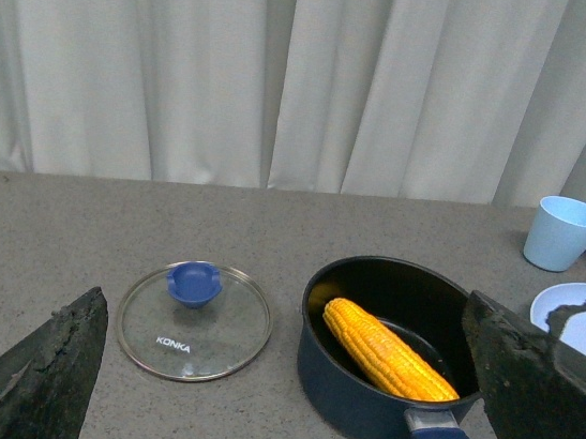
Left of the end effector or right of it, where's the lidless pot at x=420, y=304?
Right!

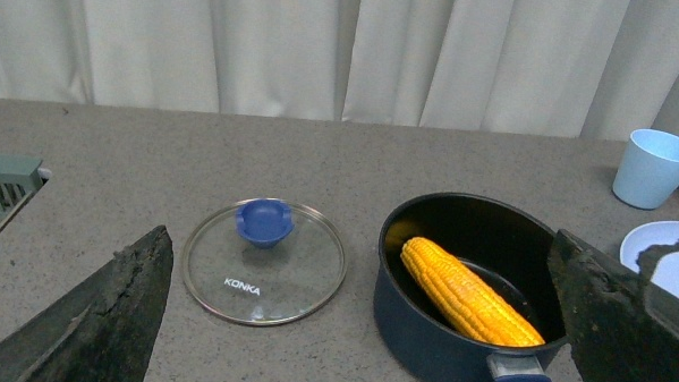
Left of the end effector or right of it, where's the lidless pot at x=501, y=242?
Right!

